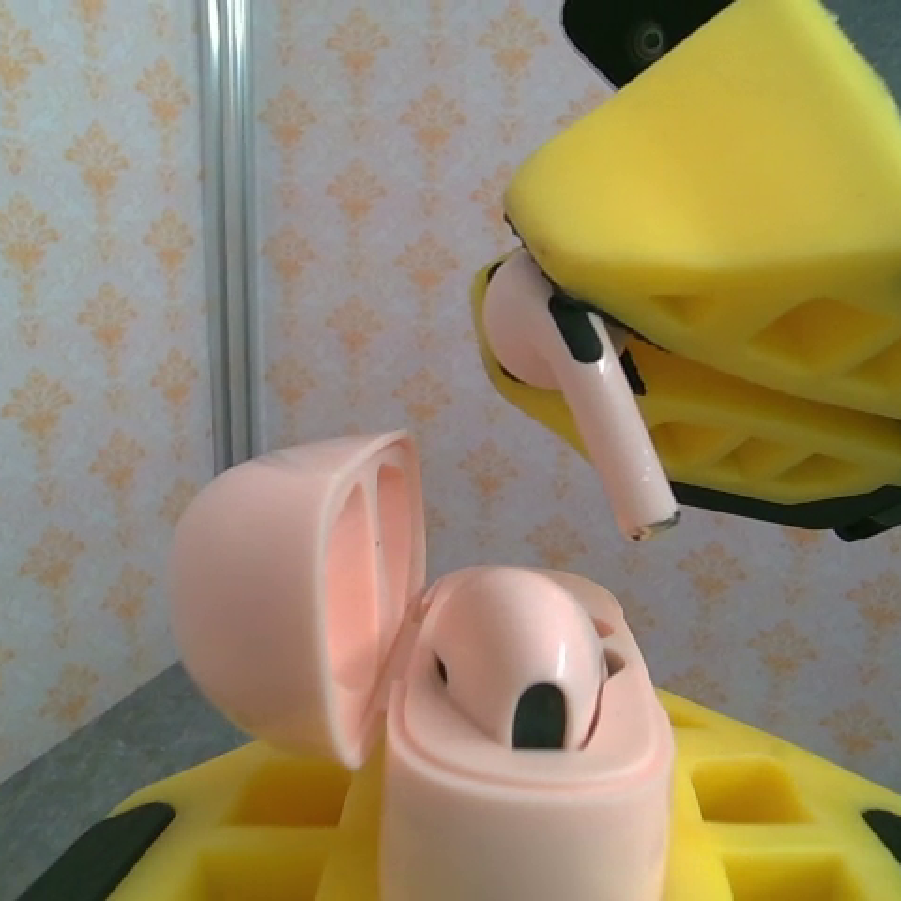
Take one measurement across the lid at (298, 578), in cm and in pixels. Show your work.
Actual span ~ 2.4 cm
Edges: (298, 447), (298, 751)
Apparent span = 751 - 447 = 304 px
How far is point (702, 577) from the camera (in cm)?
65.7
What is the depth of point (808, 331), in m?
0.076
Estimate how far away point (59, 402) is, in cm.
57.0
